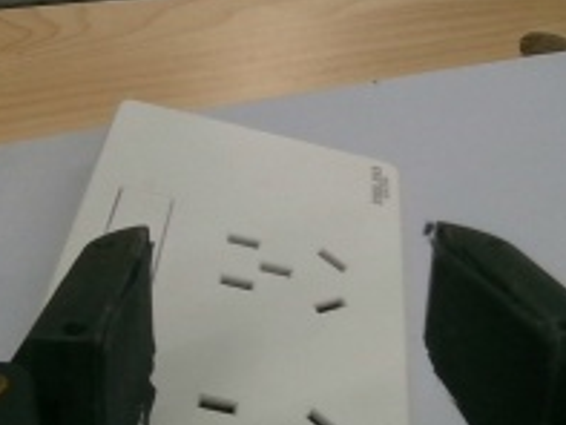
Input: Tell me the distance from the viewpoint to the spot at pixel [541, 320].
Output: about 7.6 centimetres
Input: Tell me the distance from the viewpoint to the strip at [271, 340].
Output: about 14.1 centimetres
Input: Tell me the distance from the viewpoint to the spot at pixel [372, 208].
Output: about 17.7 centimetres
Input: Tell me the distance from the viewpoint to the spot at pixel [464, 300].
Output: about 9.2 centimetres
Input: Tell me the distance from the viewpoint to the spot at pixel [239, 228].
Output: about 16.0 centimetres
